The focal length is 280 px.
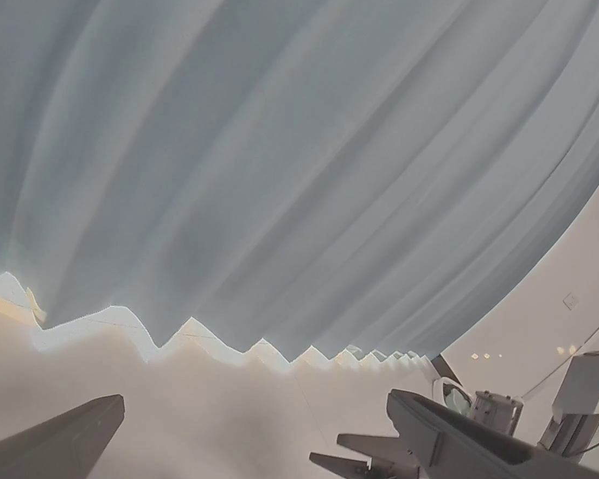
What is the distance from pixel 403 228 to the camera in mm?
641

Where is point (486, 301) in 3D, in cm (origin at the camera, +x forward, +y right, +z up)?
(144.1, 106.5, -32.8)

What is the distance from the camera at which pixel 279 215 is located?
1.319ft

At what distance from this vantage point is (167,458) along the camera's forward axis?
13.84 inches

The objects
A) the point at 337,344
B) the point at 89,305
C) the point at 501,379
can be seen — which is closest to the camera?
the point at 89,305

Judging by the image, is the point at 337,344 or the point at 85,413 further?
the point at 337,344

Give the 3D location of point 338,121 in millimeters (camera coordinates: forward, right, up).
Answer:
(359, 53, 154)

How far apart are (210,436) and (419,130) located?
0.679m

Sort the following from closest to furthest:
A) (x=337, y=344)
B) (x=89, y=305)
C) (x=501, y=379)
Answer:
(x=89, y=305)
(x=337, y=344)
(x=501, y=379)

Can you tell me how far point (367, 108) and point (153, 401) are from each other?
584mm

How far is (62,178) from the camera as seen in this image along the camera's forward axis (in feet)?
0.874

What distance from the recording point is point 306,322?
0.713m

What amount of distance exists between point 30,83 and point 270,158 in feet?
1.046

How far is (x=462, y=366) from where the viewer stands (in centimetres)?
171.4

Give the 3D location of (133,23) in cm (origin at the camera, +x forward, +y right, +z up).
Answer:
(21.8, -16.0, 23.0)

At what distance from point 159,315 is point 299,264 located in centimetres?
29.0

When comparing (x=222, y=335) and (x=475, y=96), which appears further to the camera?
(x=222, y=335)

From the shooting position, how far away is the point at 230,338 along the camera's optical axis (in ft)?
2.060

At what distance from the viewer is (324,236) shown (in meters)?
0.538

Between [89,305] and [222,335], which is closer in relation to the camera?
[89,305]

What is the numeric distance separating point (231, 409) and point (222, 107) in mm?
572

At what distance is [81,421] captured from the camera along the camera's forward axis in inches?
2.00

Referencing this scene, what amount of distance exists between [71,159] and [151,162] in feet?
0.321
